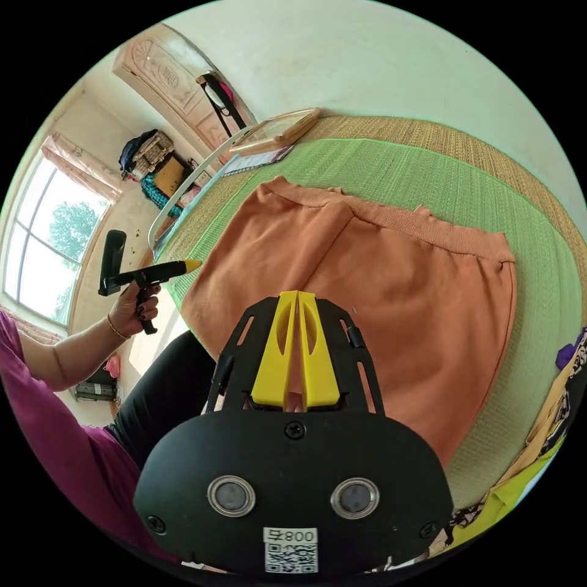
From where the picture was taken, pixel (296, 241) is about 32cm away.
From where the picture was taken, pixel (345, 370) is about 7cm away.
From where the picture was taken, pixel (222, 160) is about 152cm away.
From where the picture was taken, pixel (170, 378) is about 32cm away.
